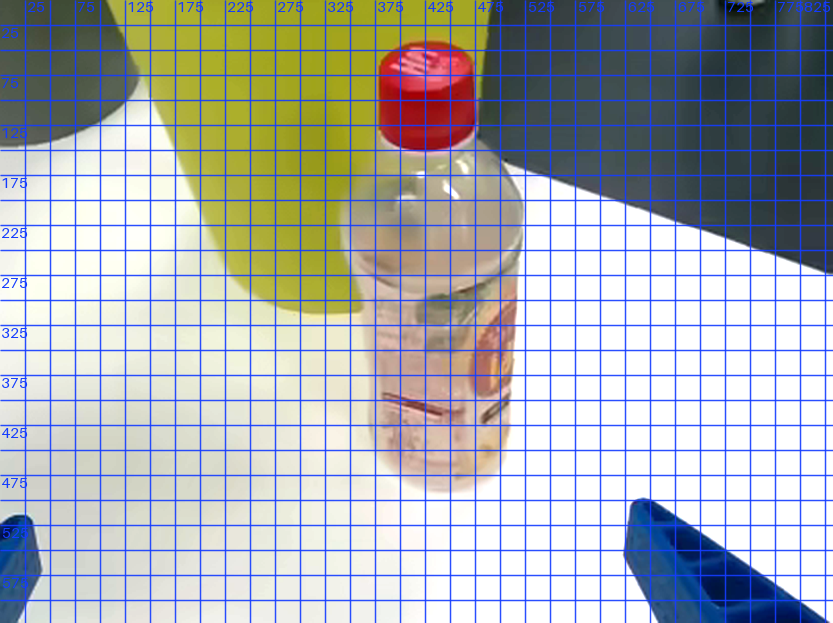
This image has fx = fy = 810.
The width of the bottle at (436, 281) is 6 centimeters.
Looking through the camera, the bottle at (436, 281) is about 28 centimeters away.
